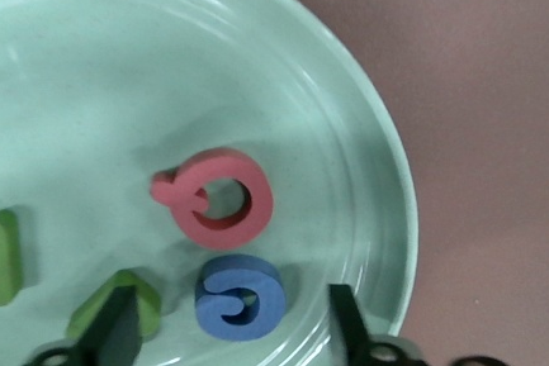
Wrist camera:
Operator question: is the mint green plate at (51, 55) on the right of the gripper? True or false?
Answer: false
